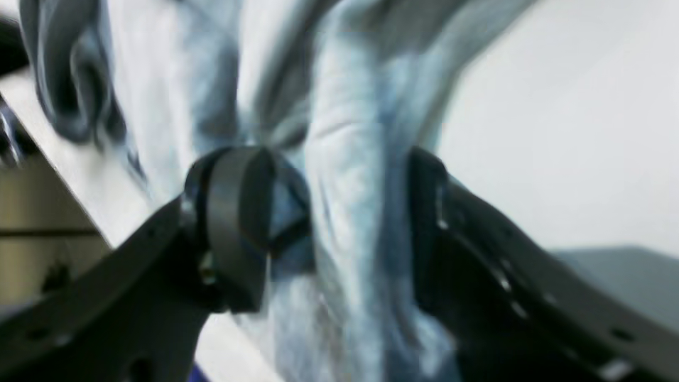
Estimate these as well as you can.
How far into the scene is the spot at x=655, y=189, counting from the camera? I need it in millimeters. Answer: 70
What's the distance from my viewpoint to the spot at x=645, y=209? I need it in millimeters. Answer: 71
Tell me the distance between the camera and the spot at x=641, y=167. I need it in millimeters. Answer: 71
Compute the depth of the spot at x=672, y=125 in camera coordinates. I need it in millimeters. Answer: 68
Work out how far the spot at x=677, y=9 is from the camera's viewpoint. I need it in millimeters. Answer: 67
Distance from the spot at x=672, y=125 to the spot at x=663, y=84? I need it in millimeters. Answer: 8
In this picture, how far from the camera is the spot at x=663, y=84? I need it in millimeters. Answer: 69
